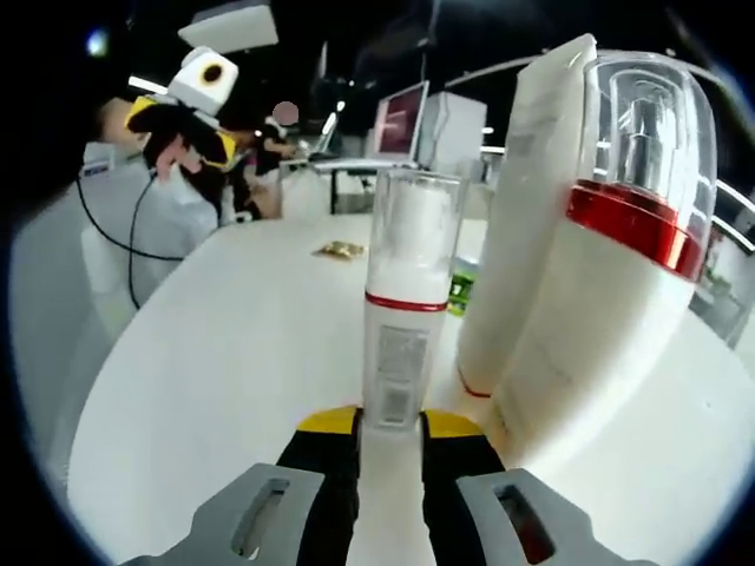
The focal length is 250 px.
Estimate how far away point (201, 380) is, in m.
0.124
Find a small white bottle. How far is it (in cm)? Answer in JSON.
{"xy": [418, 205], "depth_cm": 6.6}
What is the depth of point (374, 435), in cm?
11.5
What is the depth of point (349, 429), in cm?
8.4
